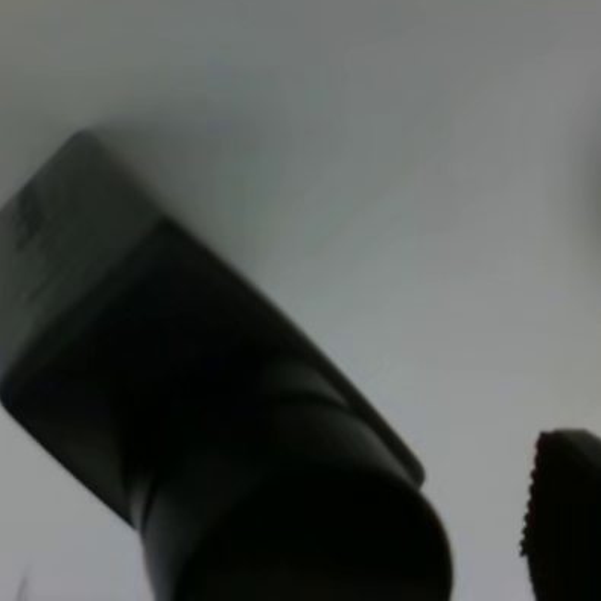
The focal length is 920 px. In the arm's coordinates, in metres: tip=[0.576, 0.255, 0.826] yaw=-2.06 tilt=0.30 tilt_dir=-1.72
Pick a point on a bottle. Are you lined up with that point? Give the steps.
Bottle: at (175, 388)
Going straight down, the gripper lands at: (240, 466)
Offset right in the picture ≈ -0.007 m
Offset up in the picture ≈ 0.009 m
Picture right, in the arm's axes = (cos(yaw), sin(yaw)) = (cos(-2.06), sin(-2.06)) = (-0.470, -0.883)
Picture up, in the arm's axes = (-sin(yaw), cos(yaw)) = (0.883, -0.470)
Move = offset right * picture right + offset up * picture up = -0.007 * (-0.470, -0.883) + 0.009 * (0.883, -0.470) = (0.011, 0.002) m
New position = tip + move = (0.576, 0.255) + (0.011, 0.002) = (0.587, 0.257) m
Distance to move = sqrt(0.011^2 + 0.002^2) = 0.011 m
Lined up (within 0.02 m)? 0.011 < 0.02, so yes
